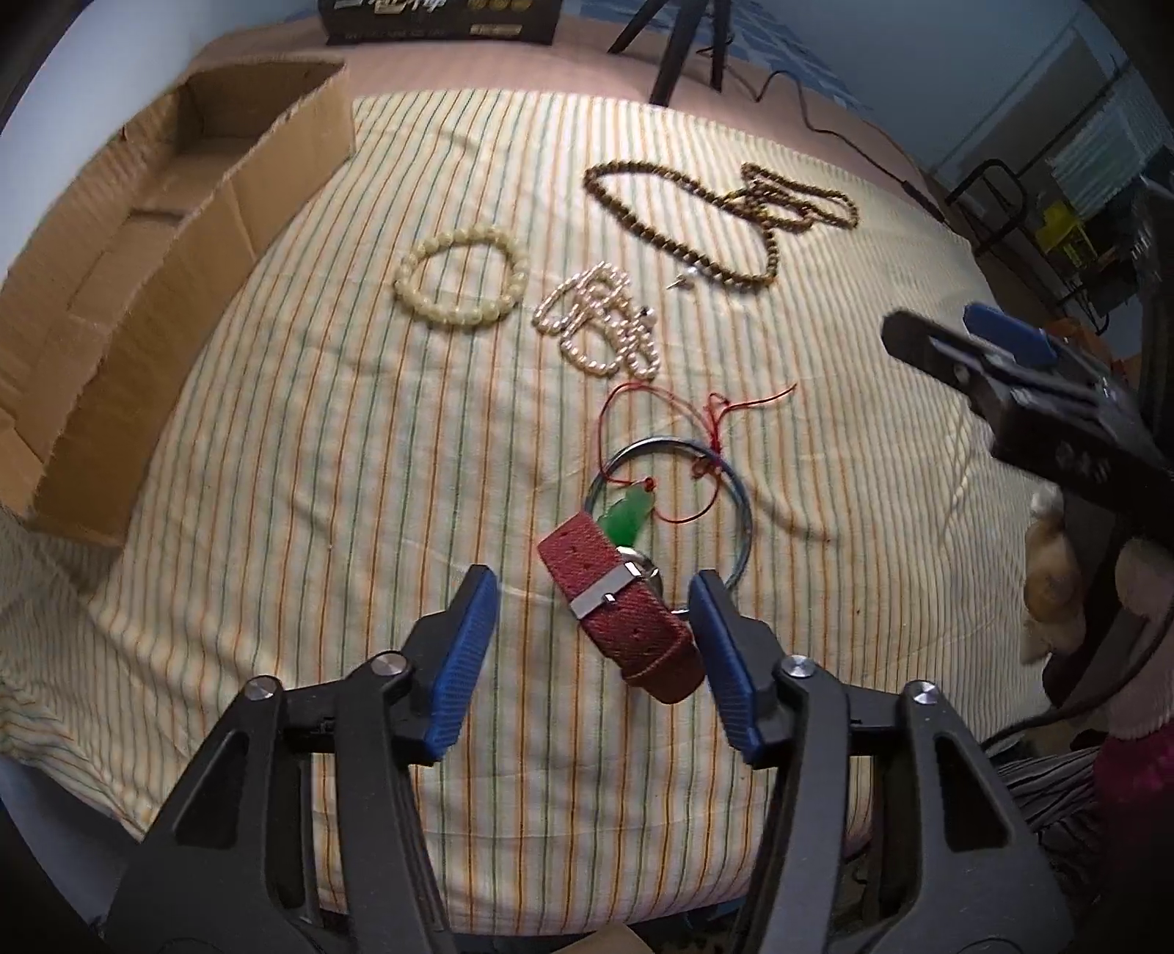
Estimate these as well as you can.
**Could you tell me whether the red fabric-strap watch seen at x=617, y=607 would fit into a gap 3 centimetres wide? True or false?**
true

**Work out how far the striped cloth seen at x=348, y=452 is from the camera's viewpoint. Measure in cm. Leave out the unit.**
15.2

